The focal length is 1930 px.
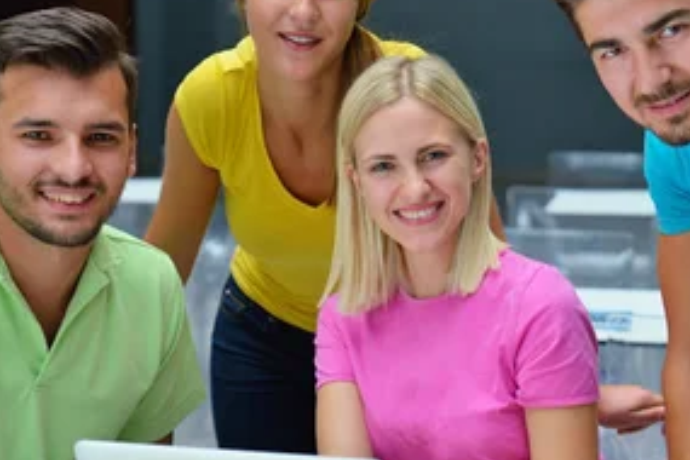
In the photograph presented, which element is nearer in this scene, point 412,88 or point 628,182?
point 412,88

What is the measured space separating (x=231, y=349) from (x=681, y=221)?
1266mm

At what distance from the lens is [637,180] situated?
25.1 ft

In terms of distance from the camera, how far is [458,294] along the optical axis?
2421 millimetres

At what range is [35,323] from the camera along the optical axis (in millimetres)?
2258

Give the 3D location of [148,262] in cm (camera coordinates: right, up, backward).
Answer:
(-24, -4, -243)

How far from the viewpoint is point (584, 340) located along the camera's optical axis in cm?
242

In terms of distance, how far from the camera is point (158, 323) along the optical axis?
95.0 inches

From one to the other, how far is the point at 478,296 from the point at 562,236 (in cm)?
275

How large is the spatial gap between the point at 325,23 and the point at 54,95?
66 cm

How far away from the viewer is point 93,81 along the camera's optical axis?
2.30 m

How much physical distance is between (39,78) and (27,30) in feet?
0.20

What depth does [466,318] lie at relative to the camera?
240 centimetres

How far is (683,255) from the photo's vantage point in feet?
7.17

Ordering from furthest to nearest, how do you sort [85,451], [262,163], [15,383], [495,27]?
[495,27]
[262,163]
[15,383]
[85,451]

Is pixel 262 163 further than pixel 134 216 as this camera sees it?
No

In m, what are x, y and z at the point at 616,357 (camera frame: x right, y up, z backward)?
(0.58, -0.27, -4.11)

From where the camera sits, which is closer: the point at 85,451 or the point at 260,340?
the point at 85,451

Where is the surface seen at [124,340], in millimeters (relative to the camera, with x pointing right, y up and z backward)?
(-264, -133, -2345)

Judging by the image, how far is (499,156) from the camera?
13.9m

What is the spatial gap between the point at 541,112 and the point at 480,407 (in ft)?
37.6

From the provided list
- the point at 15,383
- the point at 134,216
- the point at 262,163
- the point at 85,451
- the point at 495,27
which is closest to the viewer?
the point at 85,451

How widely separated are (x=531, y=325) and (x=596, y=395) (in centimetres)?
13
